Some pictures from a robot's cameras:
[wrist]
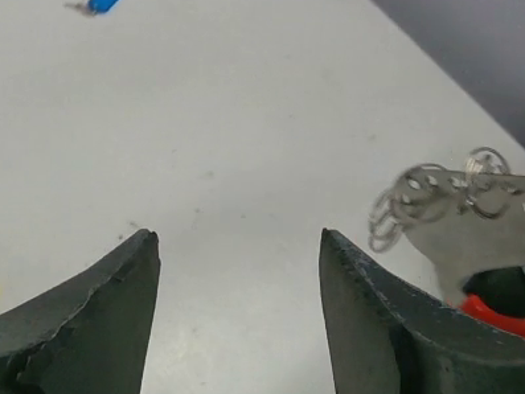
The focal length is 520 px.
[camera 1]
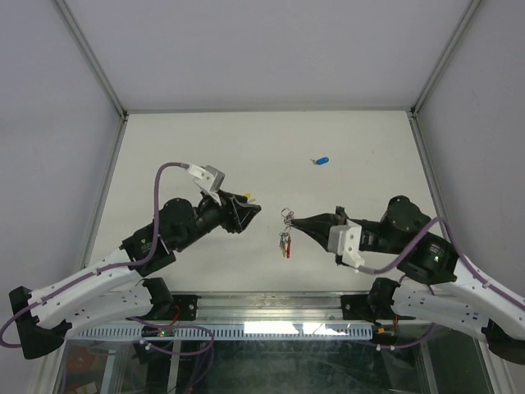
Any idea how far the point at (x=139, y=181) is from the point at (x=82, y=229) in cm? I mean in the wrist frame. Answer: Approx. 6.6 cm.
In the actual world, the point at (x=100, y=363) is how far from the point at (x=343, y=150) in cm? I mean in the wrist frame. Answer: Approx. 49.0 cm.
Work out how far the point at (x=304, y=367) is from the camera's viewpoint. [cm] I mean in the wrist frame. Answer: Approx. 42.5 cm.
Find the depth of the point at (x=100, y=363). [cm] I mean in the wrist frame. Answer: Approx. 8.8 cm.
